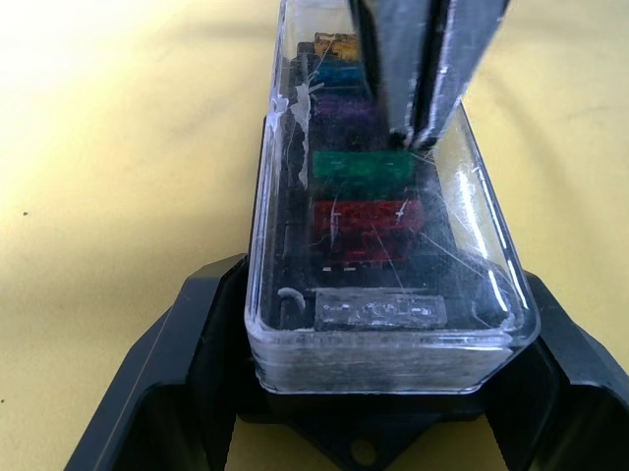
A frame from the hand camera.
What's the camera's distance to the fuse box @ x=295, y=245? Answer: 0.068 meters or so.
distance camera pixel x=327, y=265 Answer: It's about 0.066 meters away.
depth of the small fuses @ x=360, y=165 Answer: Depth: 0.080 meters.
